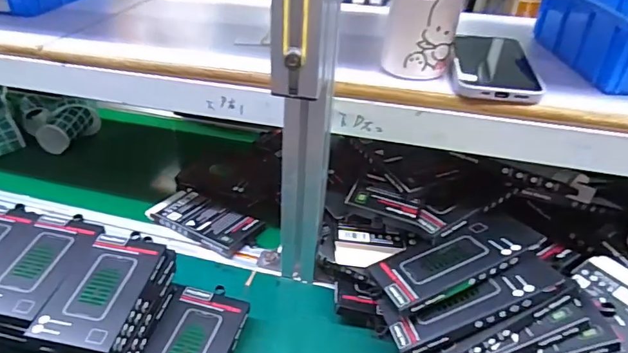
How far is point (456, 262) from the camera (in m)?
0.465
